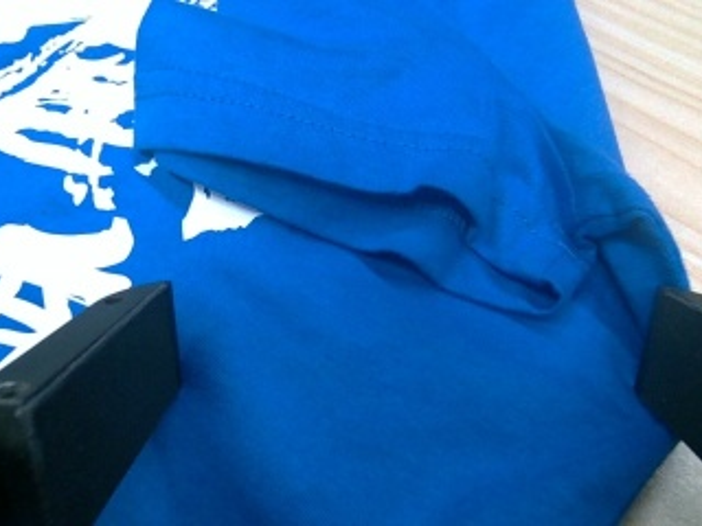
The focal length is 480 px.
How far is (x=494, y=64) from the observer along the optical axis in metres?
0.11

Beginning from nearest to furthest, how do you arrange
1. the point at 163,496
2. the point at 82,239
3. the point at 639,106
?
1. the point at 163,496
2. the point at 82,239
3. the point at 639,106

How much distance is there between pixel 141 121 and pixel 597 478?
11.0 centimetres

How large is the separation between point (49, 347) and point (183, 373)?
2.7cm

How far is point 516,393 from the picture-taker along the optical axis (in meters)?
0.08

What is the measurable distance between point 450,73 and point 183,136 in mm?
61

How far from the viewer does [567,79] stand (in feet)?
0.35

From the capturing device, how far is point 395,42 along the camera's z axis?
116 mm

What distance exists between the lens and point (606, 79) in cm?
13.6

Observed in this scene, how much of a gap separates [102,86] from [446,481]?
0.391 feet

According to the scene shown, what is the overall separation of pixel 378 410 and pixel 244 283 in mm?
35

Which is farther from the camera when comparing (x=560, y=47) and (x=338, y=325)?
(x=560, y=47)

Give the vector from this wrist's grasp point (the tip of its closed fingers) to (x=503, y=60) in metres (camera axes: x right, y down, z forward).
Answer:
(0.027, -0.056, 0.004)

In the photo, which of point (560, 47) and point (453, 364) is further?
point (560, 47)

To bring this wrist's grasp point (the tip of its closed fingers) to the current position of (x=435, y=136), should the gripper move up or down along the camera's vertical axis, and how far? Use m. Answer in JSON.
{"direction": "up", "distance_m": 0.033}

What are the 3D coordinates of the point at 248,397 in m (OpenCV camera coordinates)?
(-0.017, 0.023, 0.082)

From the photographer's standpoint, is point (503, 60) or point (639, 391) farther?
point (503, 60)

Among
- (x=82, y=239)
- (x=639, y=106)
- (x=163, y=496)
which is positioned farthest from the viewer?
(x=639, y=106)

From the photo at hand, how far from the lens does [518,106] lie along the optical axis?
10.1cm

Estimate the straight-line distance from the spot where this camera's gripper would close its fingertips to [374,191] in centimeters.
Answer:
2.9

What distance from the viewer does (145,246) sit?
97 mm

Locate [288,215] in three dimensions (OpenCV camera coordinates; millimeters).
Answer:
(-12, -9, 96)

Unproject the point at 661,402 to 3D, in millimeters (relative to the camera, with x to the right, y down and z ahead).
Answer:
(51, 23, 76)

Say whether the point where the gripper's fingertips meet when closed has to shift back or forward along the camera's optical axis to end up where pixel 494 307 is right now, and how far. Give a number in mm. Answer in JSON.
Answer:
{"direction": "back", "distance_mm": 24}

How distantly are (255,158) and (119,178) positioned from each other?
3.2cm

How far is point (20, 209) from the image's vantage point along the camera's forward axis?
101 mm

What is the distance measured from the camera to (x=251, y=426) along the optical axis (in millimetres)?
80
